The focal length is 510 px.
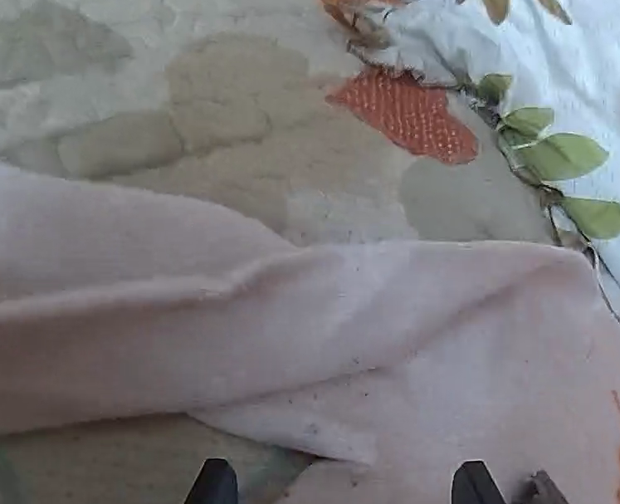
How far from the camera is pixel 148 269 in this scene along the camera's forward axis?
127mm

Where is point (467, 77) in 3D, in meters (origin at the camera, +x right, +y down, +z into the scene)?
(0.100, -0.117, 0.311)

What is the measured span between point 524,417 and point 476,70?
0.22m

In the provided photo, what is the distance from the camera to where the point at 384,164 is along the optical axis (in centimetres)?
24.3

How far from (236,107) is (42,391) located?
14.5 centimetres

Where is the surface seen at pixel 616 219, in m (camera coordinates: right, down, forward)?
(0.185, -0.026, 0.272)

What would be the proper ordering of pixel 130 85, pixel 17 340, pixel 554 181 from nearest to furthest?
1. pixel 17 340
2. pixel 130 85
3. pixel 554 181

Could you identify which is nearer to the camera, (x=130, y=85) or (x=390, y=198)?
(x=130, y=85)

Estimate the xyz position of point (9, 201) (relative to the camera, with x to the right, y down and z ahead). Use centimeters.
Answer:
(-7.8, -1.6, 11.6)

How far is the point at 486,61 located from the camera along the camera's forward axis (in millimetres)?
298

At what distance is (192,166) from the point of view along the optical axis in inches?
7.35

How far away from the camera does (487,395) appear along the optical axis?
189mm

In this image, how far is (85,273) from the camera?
11.9 cm

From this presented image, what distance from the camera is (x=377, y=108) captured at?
266 mm

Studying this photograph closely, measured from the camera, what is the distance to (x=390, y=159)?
0.812ft

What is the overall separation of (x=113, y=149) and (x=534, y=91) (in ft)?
0.83

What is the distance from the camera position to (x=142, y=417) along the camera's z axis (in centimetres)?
13.0

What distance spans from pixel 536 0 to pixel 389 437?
298mm

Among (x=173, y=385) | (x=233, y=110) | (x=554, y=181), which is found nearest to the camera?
(x=173, y=385)

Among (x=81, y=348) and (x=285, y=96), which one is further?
(x=285, y=96)

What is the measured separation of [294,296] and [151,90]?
11.2cm

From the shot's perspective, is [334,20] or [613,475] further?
[334,20]

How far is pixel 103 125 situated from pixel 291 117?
0.09 metres
